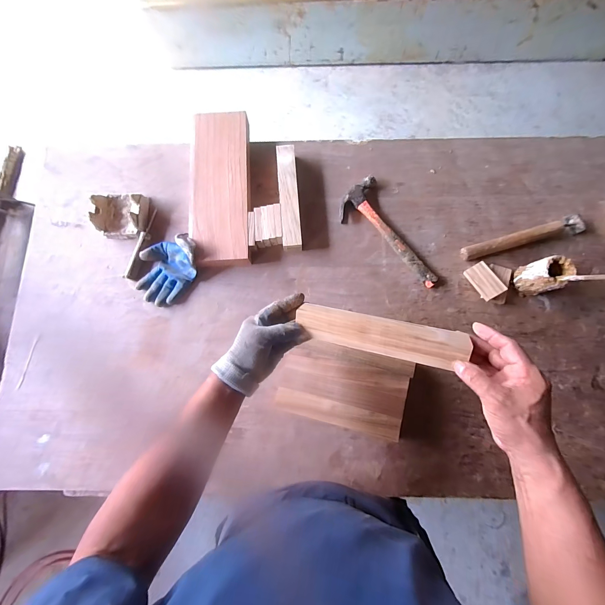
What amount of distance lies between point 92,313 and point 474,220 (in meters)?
0.930

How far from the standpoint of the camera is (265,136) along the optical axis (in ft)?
4.892

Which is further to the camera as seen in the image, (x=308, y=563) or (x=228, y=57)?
(x=228, y=57)

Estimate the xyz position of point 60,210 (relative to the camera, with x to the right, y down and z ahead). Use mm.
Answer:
(-603, -230, 706)

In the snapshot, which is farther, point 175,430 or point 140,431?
point 140,431

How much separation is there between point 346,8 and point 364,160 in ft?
3.880

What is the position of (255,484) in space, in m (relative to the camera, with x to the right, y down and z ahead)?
(-0.097, 0.376, 0.584)

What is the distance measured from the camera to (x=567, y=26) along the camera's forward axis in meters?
1.302

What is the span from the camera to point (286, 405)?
569 millimetres

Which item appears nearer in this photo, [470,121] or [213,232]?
[213,232]

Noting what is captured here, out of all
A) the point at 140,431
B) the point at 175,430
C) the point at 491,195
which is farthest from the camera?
the point at 491,195

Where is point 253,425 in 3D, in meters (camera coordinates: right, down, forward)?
(-0.106, 0.268, 0.615)

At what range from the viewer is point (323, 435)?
1.968 ft

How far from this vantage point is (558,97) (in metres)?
1.426

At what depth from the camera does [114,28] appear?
4.530 feet

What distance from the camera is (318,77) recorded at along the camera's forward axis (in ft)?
5.078

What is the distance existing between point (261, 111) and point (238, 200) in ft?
3.824

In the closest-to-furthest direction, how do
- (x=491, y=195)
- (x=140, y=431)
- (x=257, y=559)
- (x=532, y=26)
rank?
1. (x=257, y=559)
2. (x=140, y=431)
3. (x=491, y=195)
4. (x=532, y=26)

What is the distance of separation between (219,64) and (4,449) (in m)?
1.855

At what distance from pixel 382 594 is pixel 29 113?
227.2cm

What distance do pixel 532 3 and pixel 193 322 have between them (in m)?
1.933

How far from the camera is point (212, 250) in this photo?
0.638 m

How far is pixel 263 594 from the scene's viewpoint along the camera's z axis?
0.727 feet
